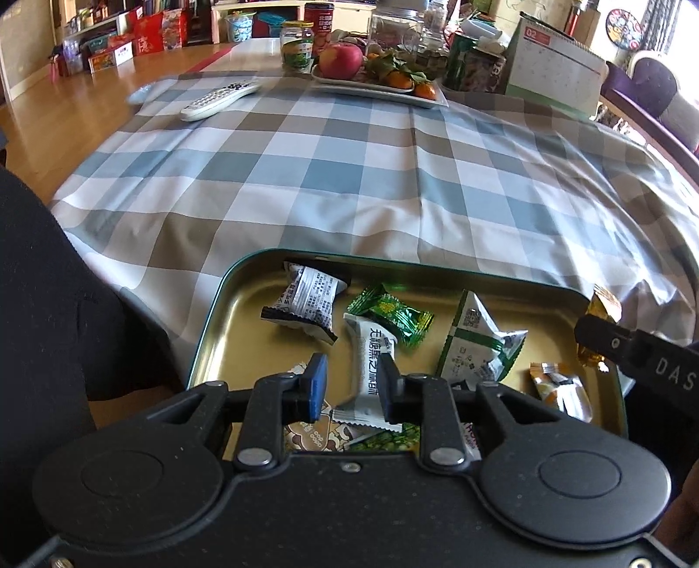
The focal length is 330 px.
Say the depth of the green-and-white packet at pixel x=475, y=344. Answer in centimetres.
Approx. 19.7 centimetres

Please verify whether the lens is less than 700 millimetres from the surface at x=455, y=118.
Yep

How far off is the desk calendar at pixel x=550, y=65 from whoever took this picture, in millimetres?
Approx. 474 millimetres

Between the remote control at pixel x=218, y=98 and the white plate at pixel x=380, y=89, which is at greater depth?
The white plate

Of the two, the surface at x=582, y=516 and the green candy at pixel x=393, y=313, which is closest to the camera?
The surface at x=582, y=516

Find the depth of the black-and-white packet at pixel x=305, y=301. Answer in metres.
Approx. 0.210 metres

